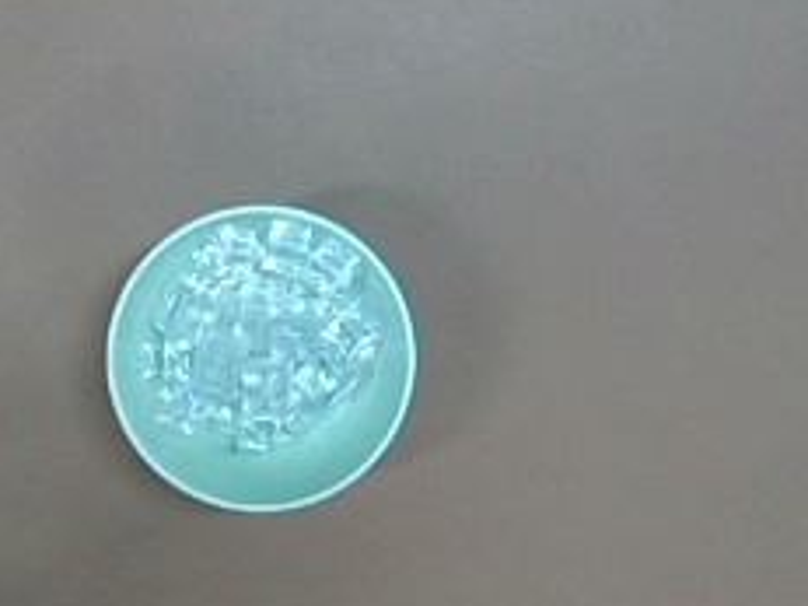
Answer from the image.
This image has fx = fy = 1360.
Is the round mint-green bowl's width bigger than 330 mm? Yes or no? Answer: No
